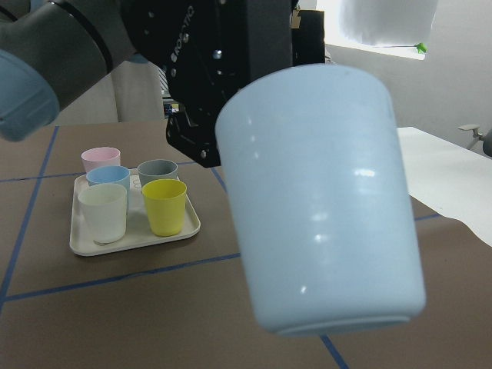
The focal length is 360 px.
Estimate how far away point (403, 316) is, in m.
0.125
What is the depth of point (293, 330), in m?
0.128
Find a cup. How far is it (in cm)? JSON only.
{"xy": [164, 195], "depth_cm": 65.0}
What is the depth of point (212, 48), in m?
0.203
